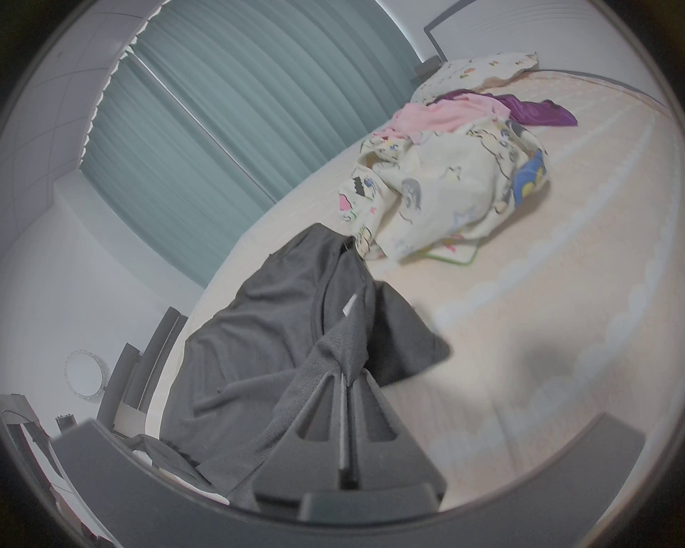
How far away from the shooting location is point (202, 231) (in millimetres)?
1684

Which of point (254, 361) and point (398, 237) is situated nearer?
point (398, 237)

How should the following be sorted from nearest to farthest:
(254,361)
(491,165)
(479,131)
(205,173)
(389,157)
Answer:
(491,165)
(479,131)
(389,157)
(254,361)
(205,173)

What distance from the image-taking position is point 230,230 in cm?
172.3

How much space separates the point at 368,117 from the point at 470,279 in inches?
63.70

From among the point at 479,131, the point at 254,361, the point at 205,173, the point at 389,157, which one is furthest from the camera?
the point at 205,173

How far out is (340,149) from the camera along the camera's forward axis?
4.342 feet

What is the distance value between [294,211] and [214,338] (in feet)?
1.56

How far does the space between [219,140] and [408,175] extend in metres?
1.79

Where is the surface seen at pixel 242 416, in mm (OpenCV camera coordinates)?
(-108, 154, 154)

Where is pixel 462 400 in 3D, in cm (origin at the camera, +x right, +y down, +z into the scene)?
(6.6, 6.9, 7.8)

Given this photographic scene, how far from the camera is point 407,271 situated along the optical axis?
0.532ft

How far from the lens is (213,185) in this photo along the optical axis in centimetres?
139.3

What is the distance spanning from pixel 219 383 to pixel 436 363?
290 millimetres

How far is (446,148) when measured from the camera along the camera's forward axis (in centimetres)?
12.0

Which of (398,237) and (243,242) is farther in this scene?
(243,242)

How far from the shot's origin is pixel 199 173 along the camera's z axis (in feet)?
4.24

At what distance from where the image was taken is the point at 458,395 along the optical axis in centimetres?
8.1

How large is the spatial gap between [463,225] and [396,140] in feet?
0.52

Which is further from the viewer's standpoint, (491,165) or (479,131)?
(479,131)

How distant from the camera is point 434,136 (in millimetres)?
126

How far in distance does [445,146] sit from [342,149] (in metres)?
1.51

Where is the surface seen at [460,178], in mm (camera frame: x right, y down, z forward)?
(89, -72, 115)
